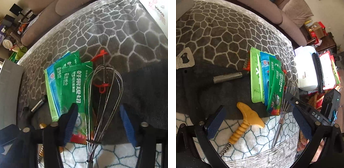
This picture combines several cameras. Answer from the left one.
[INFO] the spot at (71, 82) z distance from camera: 6 inches
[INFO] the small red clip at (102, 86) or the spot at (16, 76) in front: The small red clip at (102, 86)
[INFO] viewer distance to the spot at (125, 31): 6 inches
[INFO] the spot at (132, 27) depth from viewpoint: 6 inches
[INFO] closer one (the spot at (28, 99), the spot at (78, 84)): The spot at (78, 84)
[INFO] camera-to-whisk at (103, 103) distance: 5 inches
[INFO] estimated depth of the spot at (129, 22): 6 inches
